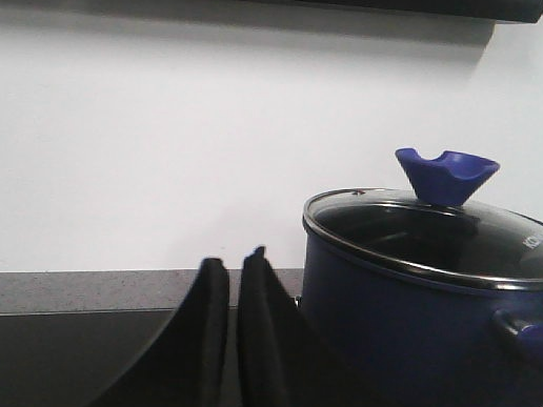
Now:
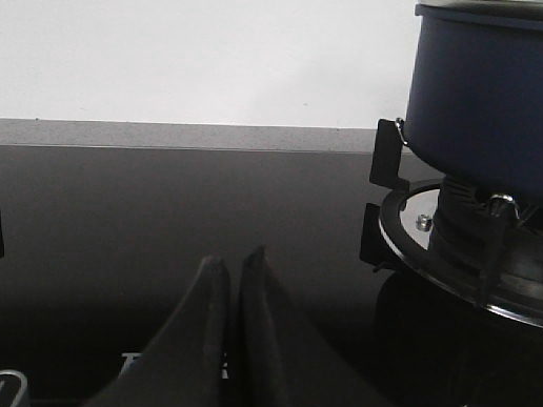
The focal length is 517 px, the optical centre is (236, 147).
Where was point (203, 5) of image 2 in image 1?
[125, 162]
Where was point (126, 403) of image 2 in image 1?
on the gripper
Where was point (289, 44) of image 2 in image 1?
[206, 194]
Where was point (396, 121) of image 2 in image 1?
[295, 299]
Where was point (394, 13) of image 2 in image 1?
[298, 166]
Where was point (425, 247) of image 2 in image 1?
out of view
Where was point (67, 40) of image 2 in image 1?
out of view
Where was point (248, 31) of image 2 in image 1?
[168, 183]
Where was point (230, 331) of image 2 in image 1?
on the gripper
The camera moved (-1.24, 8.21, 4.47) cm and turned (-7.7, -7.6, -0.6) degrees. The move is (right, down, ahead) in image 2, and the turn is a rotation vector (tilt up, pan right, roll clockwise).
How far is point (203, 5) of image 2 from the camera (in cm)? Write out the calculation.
Same point in image 1: (125, 162)
Lens distortion: small
Corrected for the turn = (125, 162) rotated by (7.7, 7.6, 0.6) degrees = (195, 92)
Parallax in y = 92 - 5 = 87 px
Pixels from centre = 92 - 147 = -55 px
Depth = (focal length × move down - pixels from centre × move ahead) / parallax = (517 × 8.21 - (-55) × 4.47) / 87 = (4244.57 - (-245.85)) / 87 = 4490.42 / 87 = 51.6 cm
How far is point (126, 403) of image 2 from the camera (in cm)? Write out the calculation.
Same point in image 1: it moves with the camera, so can't triangulate
Estimated depth ≈ 5.8 cm
